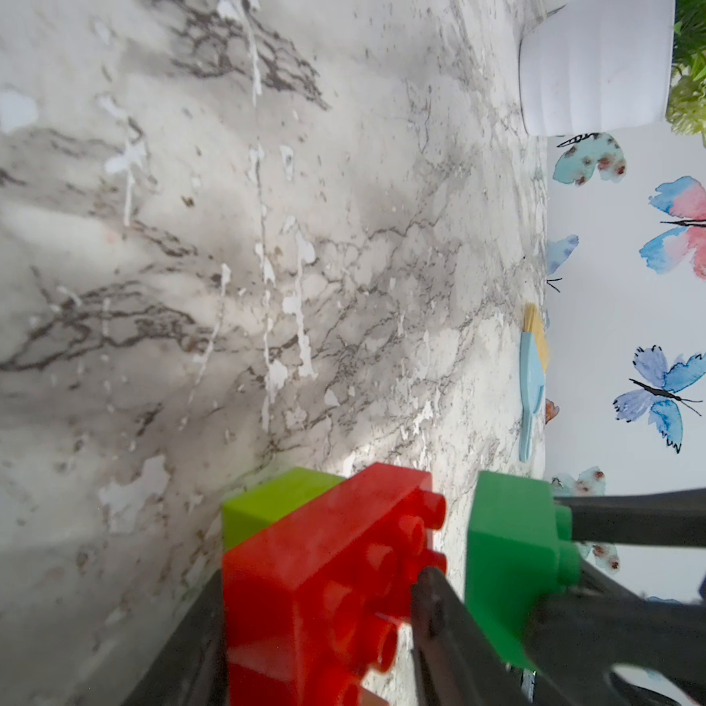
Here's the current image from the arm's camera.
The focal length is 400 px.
Operator: Which way is the lime green brick near column 252, row 510, left or right of the gripper jaws? Return JSON.
Robot: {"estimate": "left"}
Operator: Looking through the gripper camera, what's the vertical distance between the gripper's aim line and the lime green brick near column 252, row 510, in cm? Return JSON. Positive means up.
Robot: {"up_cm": 2.1}
